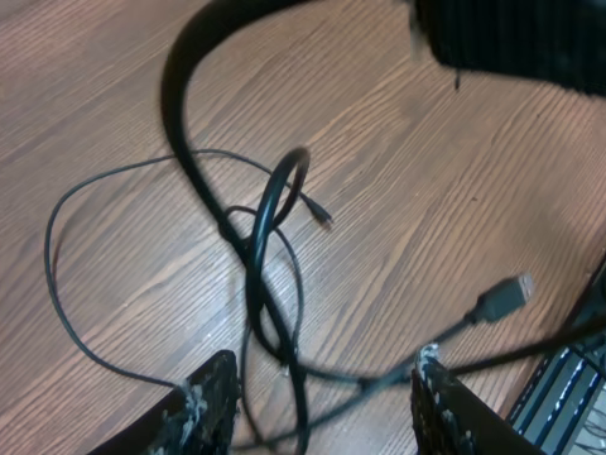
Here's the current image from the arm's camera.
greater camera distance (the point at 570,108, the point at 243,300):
point at 570,108
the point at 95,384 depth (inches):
15.5
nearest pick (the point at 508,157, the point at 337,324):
point at 337,324
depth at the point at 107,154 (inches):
18.7
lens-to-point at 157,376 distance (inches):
15.8
